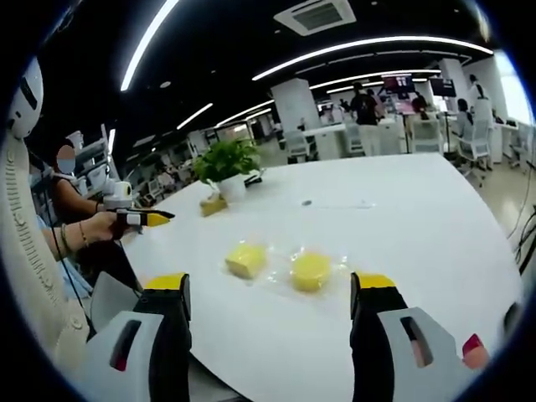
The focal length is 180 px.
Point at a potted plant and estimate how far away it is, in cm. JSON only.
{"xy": [229, 159], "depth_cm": 86.1}
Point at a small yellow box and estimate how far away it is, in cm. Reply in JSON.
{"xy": [246, 260], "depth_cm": 40.1}
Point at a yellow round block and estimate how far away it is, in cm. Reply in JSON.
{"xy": [310, 267], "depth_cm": 32.4}
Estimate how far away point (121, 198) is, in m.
0.299
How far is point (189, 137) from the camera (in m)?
5.160
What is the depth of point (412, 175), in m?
0.567
